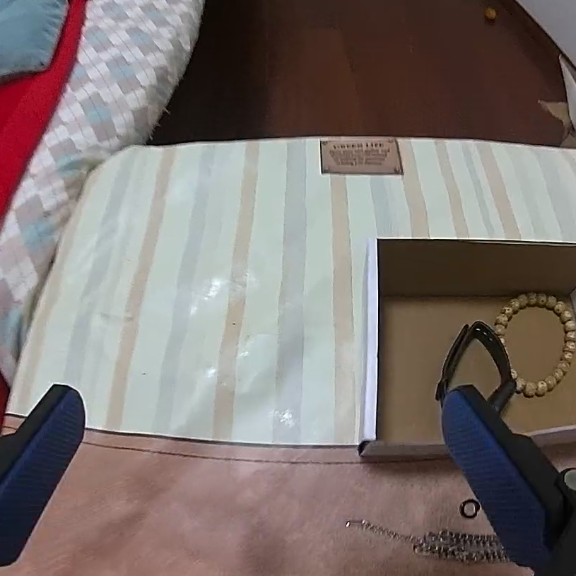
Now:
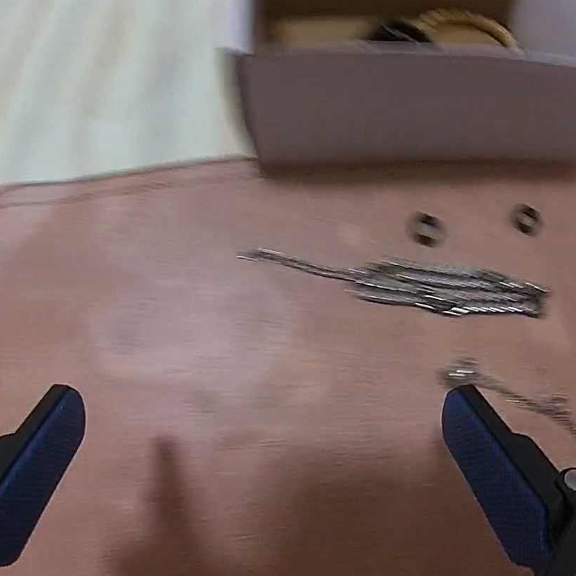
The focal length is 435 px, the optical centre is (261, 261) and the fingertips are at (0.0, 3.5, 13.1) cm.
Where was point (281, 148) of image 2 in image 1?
[380, 454]
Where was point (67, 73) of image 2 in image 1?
[197, 321]
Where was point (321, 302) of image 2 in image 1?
[390, 554]
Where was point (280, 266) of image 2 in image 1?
[366, 530]
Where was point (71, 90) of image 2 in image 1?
[201, 346]
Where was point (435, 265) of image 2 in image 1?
[471, 532]
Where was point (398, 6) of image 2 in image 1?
[486, 289]
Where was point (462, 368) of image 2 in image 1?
out of view
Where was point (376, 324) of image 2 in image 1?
[423, 569]
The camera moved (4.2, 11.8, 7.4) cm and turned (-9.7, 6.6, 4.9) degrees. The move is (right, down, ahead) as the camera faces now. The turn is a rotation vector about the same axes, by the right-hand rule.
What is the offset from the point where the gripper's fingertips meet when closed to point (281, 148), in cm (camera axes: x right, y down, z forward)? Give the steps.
In image 1: (380, 454)
Lens distortion: too large to triangulate
Estimated depth ≈ 18.4 cm
Right of the camera = (x − centre x) × depth ÷ focal length = (281 − 261) × 18.4 ÷ 435 = 0.8 cm
Down from the camera = (y − centre y) × depth ÷ focal length = (148 − 261) × 18.4 ÷ 435 = -4.8 cm
Offset = (right, down, depth) − fingertips = (0.8, -4.8, 18.4) − (0.0, 3.5, 13.1) = (0.8, -8.3, 5.3) cm
Between the fingers? no
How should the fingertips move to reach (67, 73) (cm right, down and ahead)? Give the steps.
In image 1: (197, 321)
Lens distortion: too large to triangulate
Estimated depth ≈ 24.0 cm
Right of the camera ≈ -12.4 cm
Down from the camera ≈ -12.1 cm
Offset = (right, down, depth) − fingertips = (-12.4, -12.1, 24.0) − (0.0, 3.5, 13.1) = (-12.4, -15.6, 10.9) cm
Between the fingers? no
